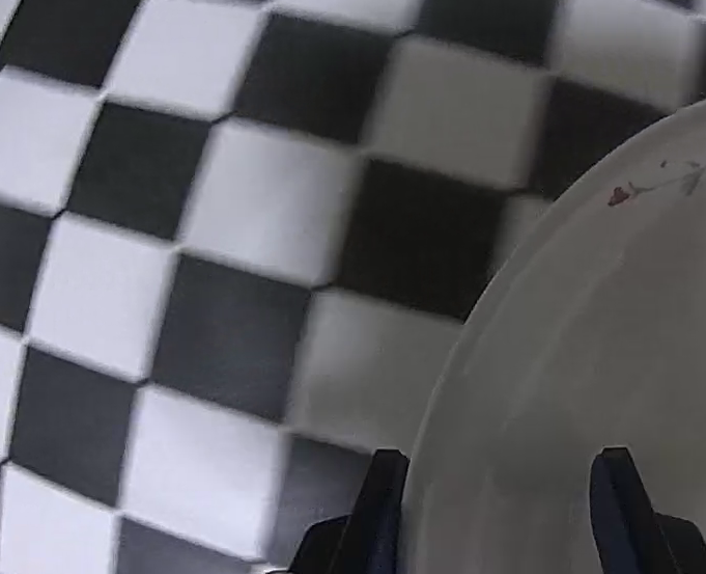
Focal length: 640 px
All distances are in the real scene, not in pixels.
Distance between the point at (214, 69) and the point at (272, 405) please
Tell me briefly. roughly 104 millimeters
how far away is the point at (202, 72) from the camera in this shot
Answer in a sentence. It's about 191 millimeters away.
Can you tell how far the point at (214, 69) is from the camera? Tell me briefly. Depth: 191 millimeters.
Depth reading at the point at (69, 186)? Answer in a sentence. It's about 190 millimeters away.
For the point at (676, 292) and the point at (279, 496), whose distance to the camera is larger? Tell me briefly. The point at (279, 496), by depth.
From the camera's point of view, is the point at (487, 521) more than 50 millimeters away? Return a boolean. True
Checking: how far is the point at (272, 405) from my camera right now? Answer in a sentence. It's 178 millimeters away.
